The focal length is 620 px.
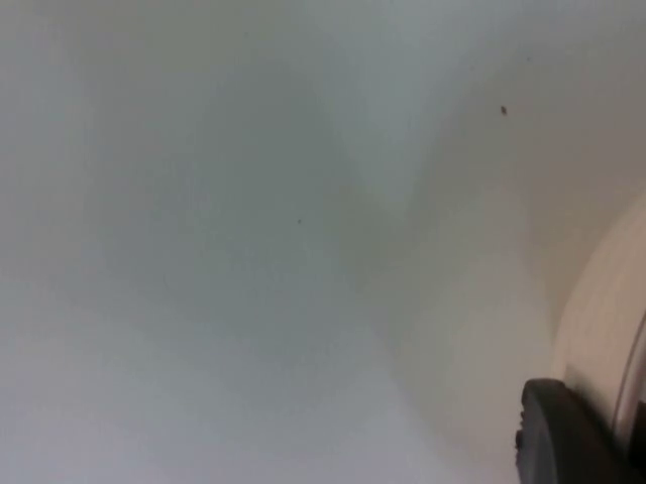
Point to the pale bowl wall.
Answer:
[606, 322]

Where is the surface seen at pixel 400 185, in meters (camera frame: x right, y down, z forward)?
(0.018, -0.017, 0.151)

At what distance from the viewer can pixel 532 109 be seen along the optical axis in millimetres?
149

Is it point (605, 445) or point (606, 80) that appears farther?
point (606, 80)

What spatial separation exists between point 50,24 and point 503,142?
0.11 m

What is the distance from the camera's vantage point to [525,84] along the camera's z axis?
0.15 m

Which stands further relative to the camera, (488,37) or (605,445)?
(488,37)

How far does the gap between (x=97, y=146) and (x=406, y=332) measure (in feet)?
0.29

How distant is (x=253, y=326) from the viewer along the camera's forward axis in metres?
0.15

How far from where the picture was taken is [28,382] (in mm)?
155

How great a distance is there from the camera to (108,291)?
151mm

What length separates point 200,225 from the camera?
0.491 feet

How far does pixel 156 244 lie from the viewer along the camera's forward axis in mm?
150

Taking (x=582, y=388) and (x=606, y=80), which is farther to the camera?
(x=606, y=80)

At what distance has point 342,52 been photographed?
0.14 meters

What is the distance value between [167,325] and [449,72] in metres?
0.09

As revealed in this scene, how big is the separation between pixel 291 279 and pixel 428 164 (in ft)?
0.14

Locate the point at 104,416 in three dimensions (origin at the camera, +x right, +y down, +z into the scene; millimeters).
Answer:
(-56, 41, 157)
